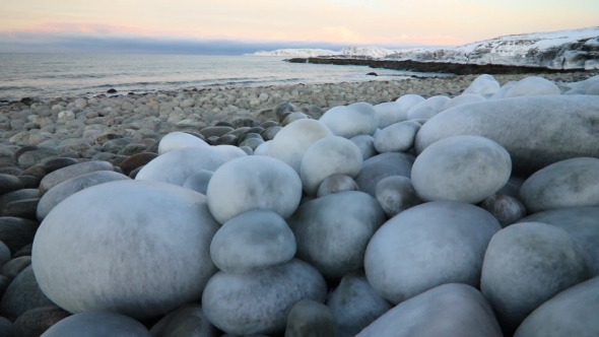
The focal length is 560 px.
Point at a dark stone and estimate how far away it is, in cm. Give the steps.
Position in the image: (136, 161)
Edge pixels: (121, 169), (154, 153)
Size in the image = √((154 − 121)² + (169 − 153)²) = 37 px
Actual size ≈ 20.0 cm
Depth = focal length × actual size / size in the image = 560 × 20.0 / 37 = 302.7 cm
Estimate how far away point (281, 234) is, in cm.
267.7
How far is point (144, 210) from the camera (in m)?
2.702
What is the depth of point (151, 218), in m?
2.699
